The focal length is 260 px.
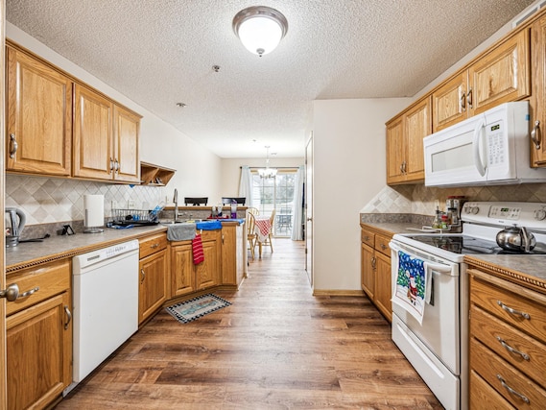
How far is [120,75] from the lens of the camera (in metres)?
2.52

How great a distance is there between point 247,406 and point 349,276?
2044 millimetres

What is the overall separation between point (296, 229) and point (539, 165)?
6100mm

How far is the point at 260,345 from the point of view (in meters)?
2.08

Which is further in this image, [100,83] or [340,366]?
[100,83]

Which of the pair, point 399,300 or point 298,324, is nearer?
point 399,300

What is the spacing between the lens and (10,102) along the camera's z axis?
1.45 meters

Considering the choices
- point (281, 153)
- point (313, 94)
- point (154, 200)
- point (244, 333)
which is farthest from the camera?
point (281, 153)

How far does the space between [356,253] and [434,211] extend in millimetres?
958

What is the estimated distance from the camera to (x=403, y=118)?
8.95ft

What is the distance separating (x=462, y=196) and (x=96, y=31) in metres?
3.21

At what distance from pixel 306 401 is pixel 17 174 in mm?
2289

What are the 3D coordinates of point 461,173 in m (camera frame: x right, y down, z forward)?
(1.28, -0.22, 1.78)

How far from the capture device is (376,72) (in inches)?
99.0

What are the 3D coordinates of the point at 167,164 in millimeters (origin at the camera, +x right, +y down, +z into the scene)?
(-1659, -634, 4041)

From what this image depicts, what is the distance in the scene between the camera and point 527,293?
994mm

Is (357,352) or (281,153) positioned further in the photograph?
(281,153)

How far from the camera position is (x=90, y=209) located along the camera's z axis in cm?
212

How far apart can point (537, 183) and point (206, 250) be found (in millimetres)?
2955

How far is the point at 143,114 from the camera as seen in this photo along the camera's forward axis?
11.2ft

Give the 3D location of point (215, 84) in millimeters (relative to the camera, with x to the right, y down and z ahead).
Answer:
(-609, -1279, 2726)

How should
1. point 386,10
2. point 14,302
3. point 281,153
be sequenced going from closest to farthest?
point 14,302, point 386,10, point 281,153

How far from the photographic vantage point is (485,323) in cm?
123
